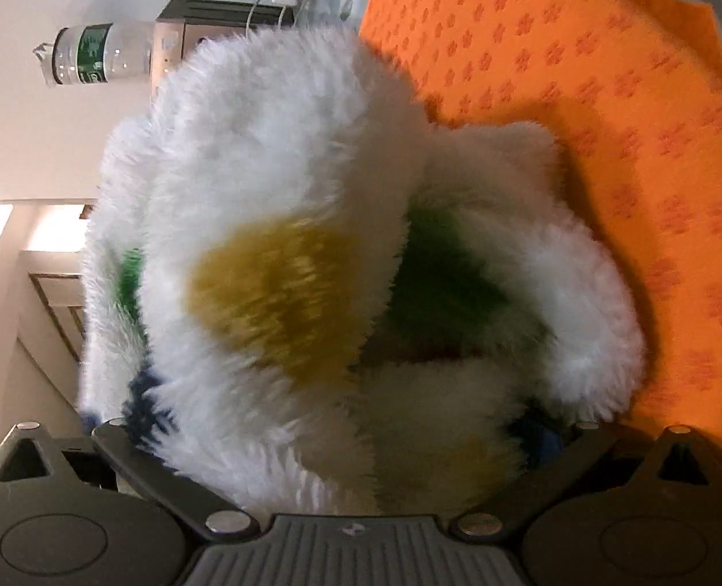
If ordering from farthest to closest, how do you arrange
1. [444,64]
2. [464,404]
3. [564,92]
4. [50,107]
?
[50,107] > [444,64] > [564,92] > [464,404]

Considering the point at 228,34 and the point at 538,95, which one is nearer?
the point at 538,95

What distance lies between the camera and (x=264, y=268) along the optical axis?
0.230 ft

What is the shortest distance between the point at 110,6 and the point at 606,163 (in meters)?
1.31

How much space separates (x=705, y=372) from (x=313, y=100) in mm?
118

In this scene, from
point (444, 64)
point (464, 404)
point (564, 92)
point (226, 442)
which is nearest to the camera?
point (226, 442)

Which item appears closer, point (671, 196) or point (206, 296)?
point (206, 296)

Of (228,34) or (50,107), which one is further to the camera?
(50,107)

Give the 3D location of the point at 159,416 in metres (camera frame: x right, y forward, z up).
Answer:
(-0.037, 0.071, -0.023)

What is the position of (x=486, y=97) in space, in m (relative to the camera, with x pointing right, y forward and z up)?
(0.063, 0.193, 0.098)

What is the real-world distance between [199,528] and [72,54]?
1219 mm

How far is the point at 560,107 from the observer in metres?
0.14

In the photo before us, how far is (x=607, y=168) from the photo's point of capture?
4.85 inches

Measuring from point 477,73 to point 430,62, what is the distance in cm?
6.3

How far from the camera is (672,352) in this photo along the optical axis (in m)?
0.10

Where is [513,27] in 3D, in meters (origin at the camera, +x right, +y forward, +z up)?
(0.073, 0.166, 0.126)

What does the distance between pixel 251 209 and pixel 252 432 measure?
3.8 centimetres

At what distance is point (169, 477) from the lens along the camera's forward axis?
66 millimetres

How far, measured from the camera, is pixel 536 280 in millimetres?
90

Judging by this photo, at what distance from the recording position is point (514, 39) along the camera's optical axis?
167mm

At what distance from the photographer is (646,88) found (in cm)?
10.3

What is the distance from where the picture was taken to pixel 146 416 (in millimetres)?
73

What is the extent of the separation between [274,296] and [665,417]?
11.2 centimetres
